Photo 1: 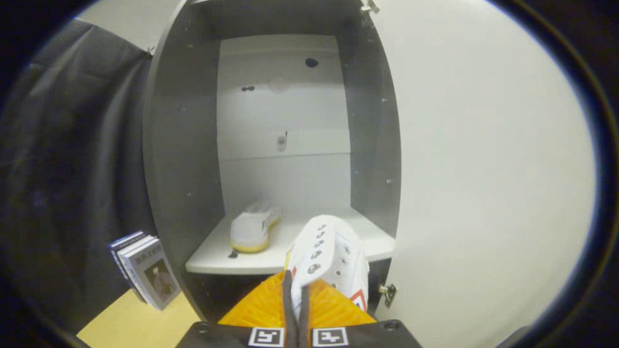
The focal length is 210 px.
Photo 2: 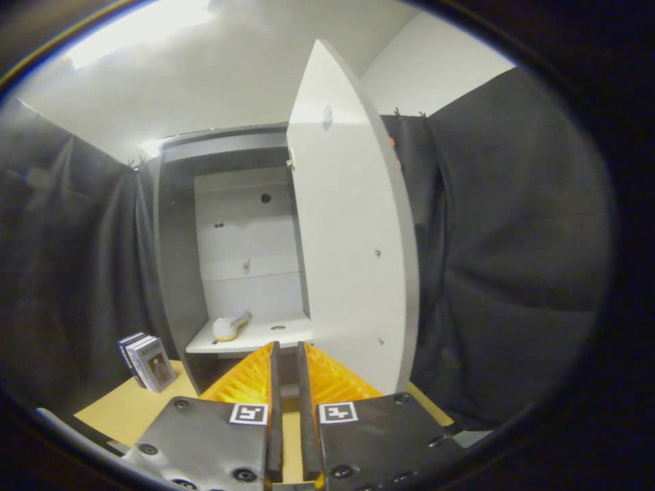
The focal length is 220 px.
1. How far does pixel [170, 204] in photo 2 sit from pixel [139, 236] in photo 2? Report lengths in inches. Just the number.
28
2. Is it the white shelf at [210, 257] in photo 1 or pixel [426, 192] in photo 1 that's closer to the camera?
pixel [426, 192] in photo 1
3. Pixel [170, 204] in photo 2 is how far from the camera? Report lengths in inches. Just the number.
18
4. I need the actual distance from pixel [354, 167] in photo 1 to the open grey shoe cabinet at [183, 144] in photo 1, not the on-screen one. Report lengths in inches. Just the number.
15
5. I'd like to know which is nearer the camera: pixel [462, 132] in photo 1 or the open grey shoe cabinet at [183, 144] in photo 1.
pixel [462, 132] in photo 1
